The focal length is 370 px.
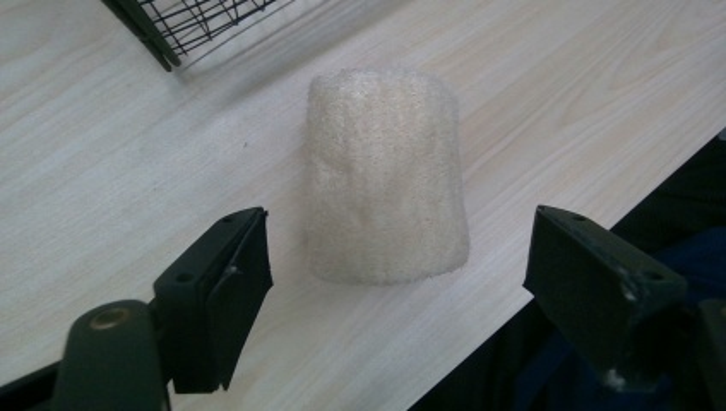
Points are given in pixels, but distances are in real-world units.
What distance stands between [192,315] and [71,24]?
0.529 feet

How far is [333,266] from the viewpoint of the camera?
133 mm

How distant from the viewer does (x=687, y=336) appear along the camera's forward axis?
6.1 cm

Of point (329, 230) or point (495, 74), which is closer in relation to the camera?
point (329, 230)

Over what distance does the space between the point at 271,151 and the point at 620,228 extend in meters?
0.268

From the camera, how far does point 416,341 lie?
19.8cm

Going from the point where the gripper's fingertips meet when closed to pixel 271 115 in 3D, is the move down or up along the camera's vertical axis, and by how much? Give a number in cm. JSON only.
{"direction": "up", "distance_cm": 5.0}

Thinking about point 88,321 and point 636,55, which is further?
point 636,55

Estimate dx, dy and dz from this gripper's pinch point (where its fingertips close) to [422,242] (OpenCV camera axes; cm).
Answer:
(1.1, 0.5, 1.4)

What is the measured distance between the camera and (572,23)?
8.39 inches

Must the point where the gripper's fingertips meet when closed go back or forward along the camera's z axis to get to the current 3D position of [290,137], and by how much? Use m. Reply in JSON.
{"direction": "forward", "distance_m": 0.065}

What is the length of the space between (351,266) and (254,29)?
122mm

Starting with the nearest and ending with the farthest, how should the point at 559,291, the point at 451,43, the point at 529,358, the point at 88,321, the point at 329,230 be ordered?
1. the point at 88,321
2. the point at 559,291
3. the point at 329,230
4. the point at 451,43
5. the point at 529,358

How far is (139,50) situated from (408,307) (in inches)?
6.93

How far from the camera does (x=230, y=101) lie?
17.2 cm

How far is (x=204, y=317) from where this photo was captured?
2.58 inches

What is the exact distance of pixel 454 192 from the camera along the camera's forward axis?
13.7 centimetres

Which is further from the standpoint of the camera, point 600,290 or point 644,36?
point 644,36

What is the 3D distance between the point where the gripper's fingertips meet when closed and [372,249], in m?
0.016

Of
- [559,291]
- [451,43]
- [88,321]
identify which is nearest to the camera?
[88,321]

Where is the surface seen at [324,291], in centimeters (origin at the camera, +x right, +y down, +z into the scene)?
(-1.9, 4.3, 18.6)

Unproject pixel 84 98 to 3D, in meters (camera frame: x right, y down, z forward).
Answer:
(-0.119, -0.046, 0.158)

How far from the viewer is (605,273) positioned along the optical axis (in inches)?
2.78

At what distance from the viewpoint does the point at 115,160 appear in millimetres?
162

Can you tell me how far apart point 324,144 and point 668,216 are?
0.976 ft

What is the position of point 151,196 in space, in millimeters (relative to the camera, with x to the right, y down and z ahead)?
(-95, -4, 166)

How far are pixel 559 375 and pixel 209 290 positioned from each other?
284 mm
